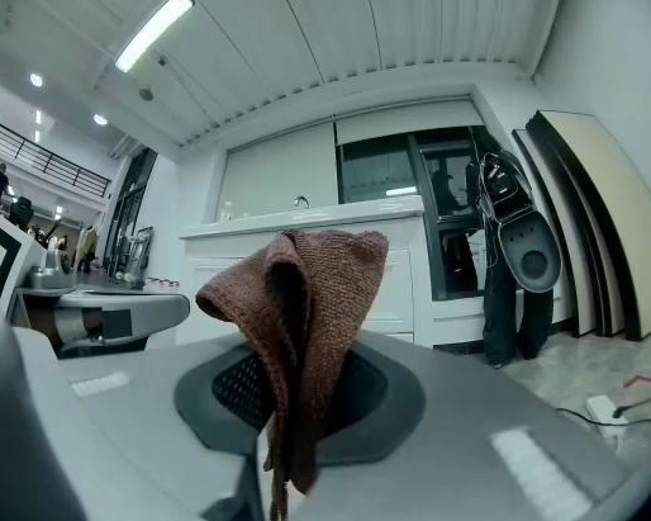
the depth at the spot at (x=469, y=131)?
Around 1.56 m

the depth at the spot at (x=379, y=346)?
Around 0.08 m

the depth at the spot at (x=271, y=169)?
Around 2.23 m

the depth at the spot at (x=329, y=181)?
Around 1.97 m

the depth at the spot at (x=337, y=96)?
Around 1.78 m

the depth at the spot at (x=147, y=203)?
Around 2.76 m

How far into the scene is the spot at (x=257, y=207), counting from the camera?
Around 2.20 m

